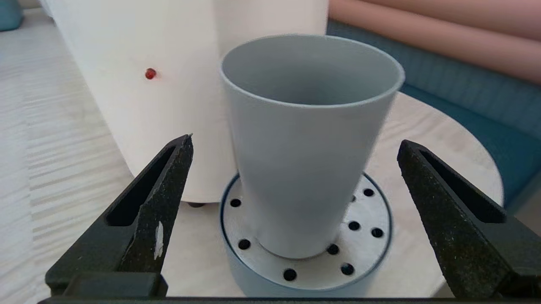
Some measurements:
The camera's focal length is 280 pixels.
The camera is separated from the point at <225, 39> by 16.0 cm.
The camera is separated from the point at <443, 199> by 8.6 cm.
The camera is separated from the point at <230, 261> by 18.7 cm.
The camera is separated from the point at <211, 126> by 18.7 cm.
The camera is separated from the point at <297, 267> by 16.1 cm.
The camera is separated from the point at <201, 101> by 17.4 cm.
